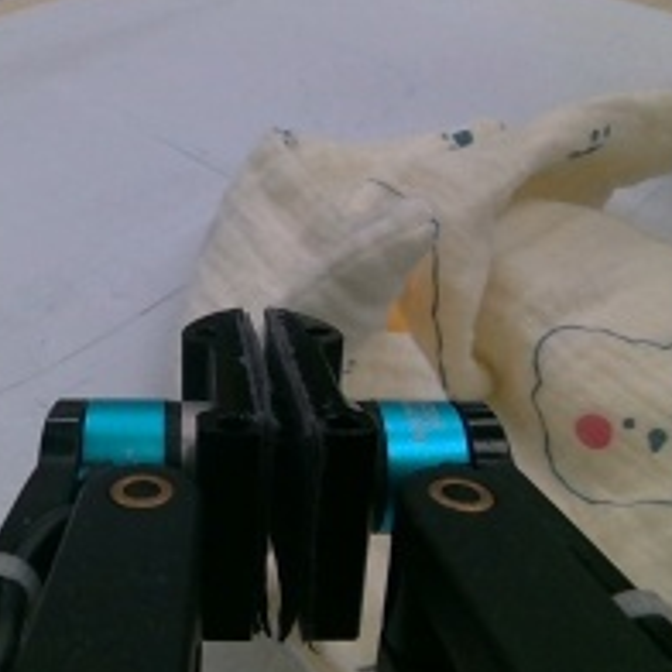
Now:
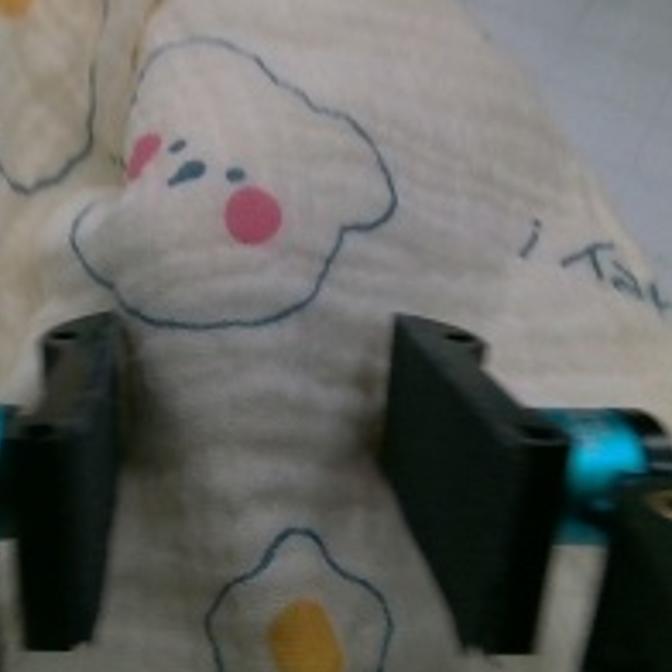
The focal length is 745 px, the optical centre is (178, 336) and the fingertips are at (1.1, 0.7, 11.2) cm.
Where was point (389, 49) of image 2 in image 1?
[639, 275]
